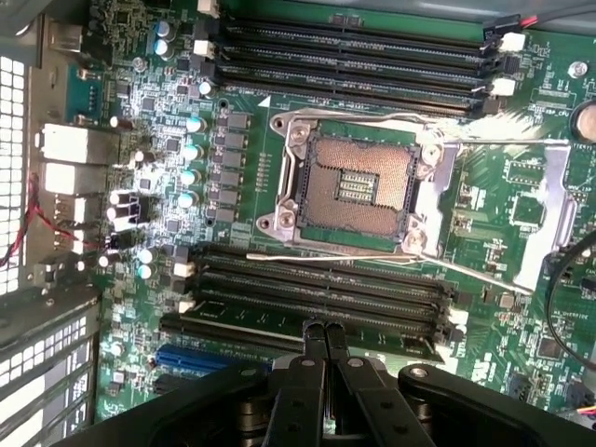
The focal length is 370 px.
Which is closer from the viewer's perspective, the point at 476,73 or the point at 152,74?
the point at 476,73

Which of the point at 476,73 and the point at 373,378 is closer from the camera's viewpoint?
the point at 373,378

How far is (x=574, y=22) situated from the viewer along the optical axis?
6.68 inches

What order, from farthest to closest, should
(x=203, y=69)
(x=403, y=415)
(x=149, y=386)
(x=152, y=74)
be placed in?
(x=149, y=386) > (x=152, y=74) > (x=203, y=69) > (x=403, y=415)

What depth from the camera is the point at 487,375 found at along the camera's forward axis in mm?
207

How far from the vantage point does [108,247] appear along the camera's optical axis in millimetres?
200

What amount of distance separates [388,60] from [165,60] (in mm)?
121

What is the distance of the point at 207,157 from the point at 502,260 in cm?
17.2

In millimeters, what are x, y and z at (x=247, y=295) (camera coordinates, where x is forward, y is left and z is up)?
(209, 29, -39)

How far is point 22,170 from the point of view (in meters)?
0.18

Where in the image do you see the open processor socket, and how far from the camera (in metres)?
(358,187), 0.200 metres

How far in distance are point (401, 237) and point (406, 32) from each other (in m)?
0.11

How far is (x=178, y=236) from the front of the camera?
0.704ft

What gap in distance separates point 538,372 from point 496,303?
0.05 metres

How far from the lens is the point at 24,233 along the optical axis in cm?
18.4

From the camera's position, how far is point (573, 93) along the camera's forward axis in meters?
0.18

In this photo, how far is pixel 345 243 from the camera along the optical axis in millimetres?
204

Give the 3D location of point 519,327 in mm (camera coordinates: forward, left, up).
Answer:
(202, -124, -55)
